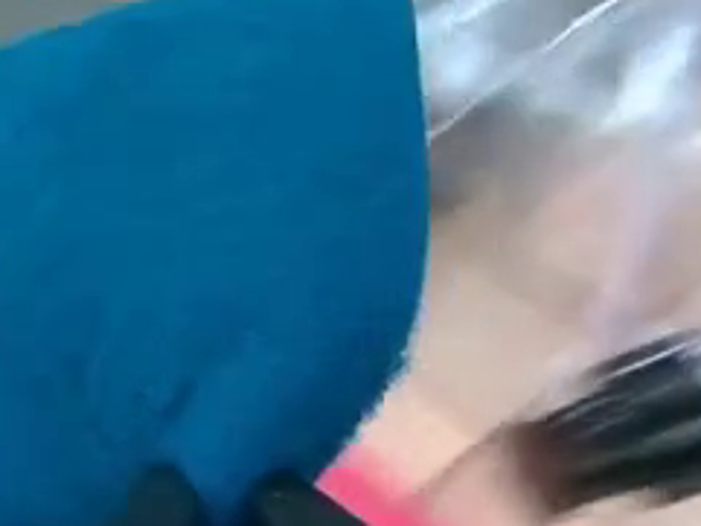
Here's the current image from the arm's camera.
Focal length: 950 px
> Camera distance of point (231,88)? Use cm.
Depth: 12.0 cm.
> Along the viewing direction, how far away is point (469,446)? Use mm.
Looks like 316 mm.
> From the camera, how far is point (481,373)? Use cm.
Maybe 34.2 cm.
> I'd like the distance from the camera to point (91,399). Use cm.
It's about 10.7 cm away.
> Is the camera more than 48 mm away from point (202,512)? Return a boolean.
true
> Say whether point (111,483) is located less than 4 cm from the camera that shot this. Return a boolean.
false
